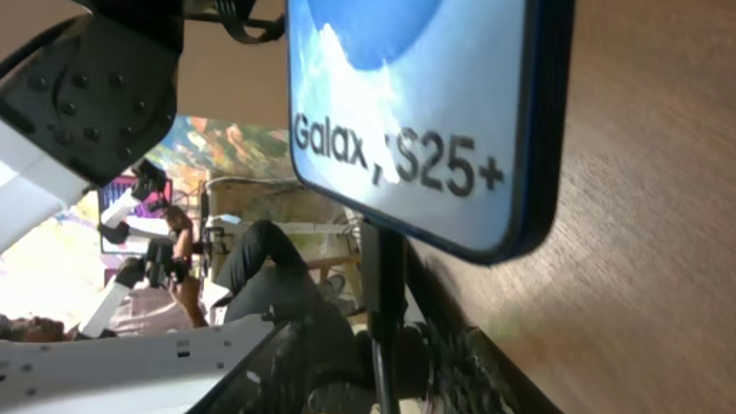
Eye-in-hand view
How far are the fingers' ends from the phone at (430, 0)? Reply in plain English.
Distance from the fingertips to the phone at (430, 0): 6.7 centimetres.

